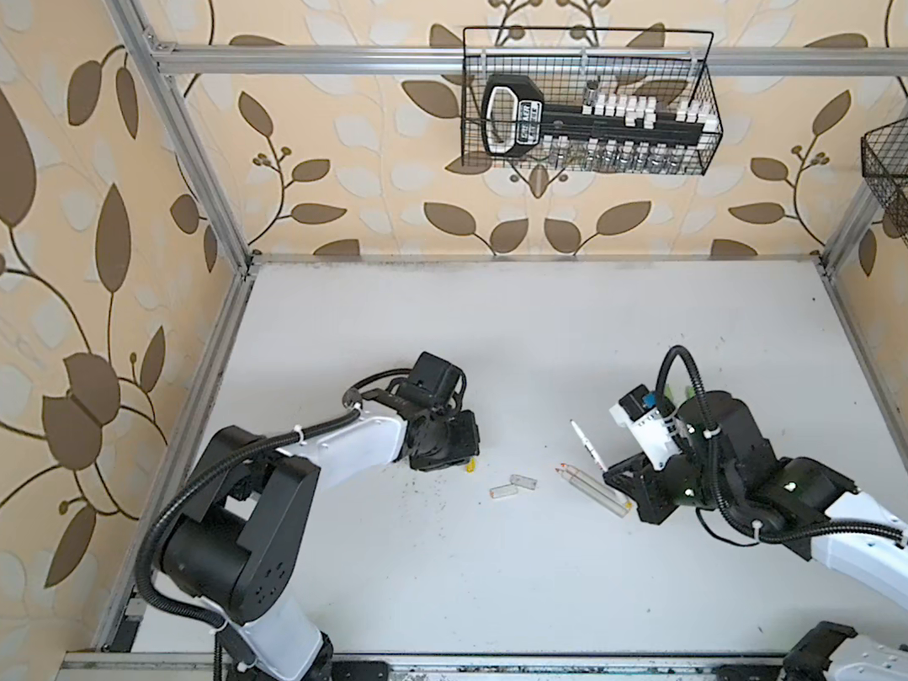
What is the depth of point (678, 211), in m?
1.189
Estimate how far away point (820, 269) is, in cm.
124.4
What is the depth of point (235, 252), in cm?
125.4
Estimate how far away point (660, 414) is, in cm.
69.8
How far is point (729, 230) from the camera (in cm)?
121.5
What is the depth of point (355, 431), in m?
0.604
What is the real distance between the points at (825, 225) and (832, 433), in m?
0.444
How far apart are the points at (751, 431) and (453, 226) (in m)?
0.759
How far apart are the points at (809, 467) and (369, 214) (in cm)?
89.7
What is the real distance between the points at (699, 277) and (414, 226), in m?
0.590
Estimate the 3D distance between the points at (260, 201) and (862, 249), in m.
1.165
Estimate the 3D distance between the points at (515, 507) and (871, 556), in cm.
50.4
